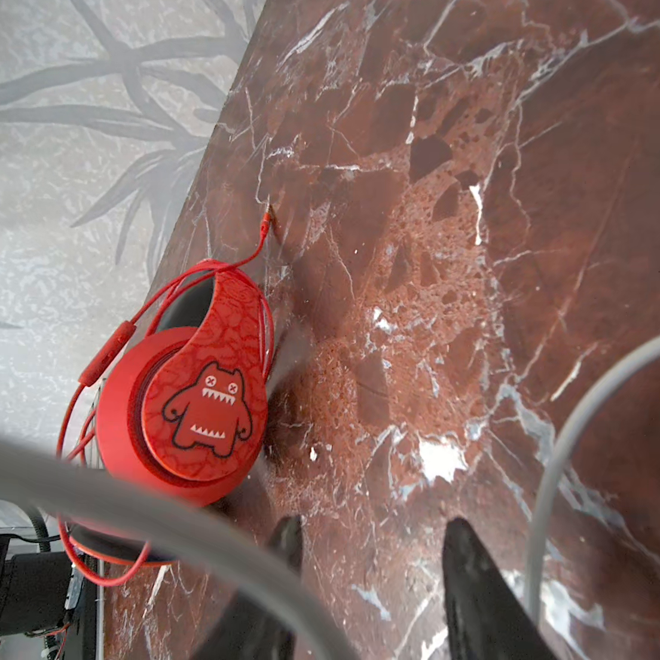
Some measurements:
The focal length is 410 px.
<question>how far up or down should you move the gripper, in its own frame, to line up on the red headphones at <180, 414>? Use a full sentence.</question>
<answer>In the gripper's own frame, the vertical correction needed to align with the red headphones at <180, 414> is 3.8 centimetres down.</answer>
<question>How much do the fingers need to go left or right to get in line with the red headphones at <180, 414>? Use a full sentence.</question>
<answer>The side-to-side move that centers the gripper on the red headphones at <180, 414> is 8.3 centimetres left.</answer>
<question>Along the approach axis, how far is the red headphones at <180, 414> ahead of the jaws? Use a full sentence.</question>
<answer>In the pointing direction, the distance still to close between the jaws and the red headphones at <180, 414> is 8.3 centimetres.</answer>
